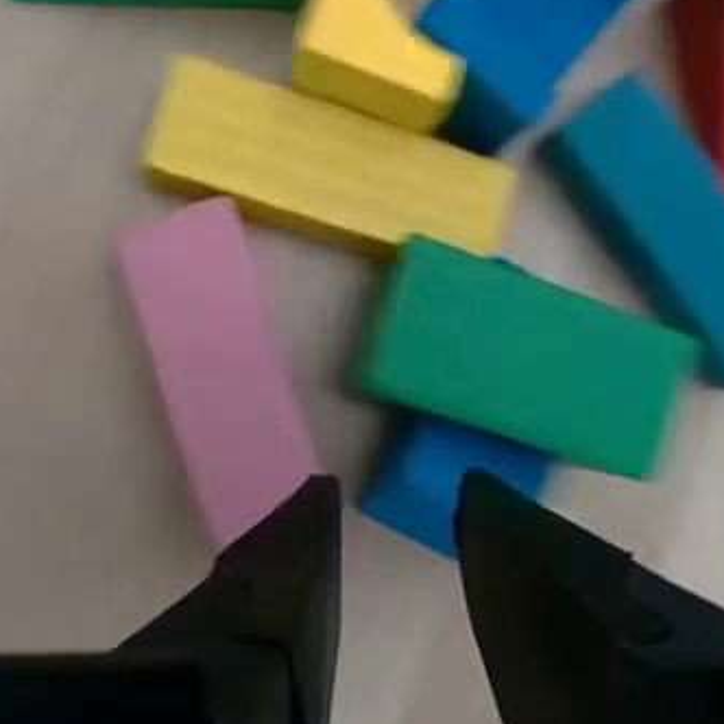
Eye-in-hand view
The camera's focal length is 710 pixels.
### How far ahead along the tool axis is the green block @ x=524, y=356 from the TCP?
About 26 millimetres.

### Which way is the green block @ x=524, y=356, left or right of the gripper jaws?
Right.

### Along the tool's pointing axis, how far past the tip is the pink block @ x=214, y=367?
About 32 millimetres.

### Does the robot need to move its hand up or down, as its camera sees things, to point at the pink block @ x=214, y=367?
Up.

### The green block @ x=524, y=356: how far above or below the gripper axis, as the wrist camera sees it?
15 millimetres up.

